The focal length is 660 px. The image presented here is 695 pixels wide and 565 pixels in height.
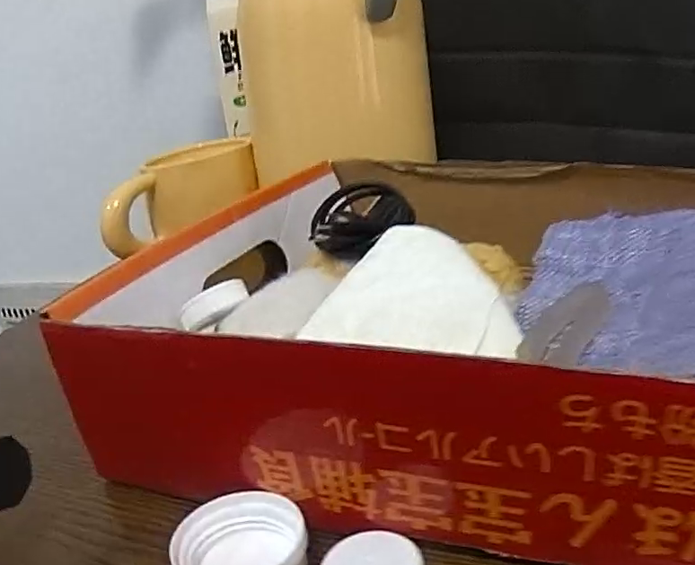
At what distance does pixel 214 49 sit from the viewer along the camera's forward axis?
1.859 ft

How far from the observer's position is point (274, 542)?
0.181m

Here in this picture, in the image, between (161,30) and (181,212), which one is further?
(161,30)

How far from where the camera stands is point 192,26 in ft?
2.584

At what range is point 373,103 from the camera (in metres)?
0.457

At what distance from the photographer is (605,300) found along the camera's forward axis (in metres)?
0.217

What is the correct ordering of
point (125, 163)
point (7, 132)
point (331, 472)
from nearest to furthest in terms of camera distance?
1. point (331, 472)
2. point (125, 163)
3. point (7, 132)

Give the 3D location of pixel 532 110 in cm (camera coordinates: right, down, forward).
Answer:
(14.8, -14.7, 52.9)

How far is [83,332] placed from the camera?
0.206 metres

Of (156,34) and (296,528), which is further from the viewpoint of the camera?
(156,34)

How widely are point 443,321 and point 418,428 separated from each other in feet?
0.228

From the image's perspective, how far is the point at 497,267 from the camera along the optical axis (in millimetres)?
259

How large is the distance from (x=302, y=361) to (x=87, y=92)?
2.899 feet

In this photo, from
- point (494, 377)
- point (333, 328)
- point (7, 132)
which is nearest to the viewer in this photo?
point (494, 377)

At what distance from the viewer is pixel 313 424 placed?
0.177 meters

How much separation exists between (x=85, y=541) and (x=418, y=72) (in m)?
0.384

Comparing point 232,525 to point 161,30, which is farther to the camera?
point 161,30

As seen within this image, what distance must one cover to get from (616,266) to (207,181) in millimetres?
349

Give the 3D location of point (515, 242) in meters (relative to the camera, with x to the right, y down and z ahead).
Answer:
(0.093, -0.024, 0.369)

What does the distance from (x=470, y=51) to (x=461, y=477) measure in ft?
1.512

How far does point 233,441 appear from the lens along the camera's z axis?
0.639 ft

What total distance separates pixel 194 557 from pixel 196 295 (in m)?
0.114

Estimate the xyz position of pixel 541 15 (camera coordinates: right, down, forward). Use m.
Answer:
(0.148, -0.226, 0.503)
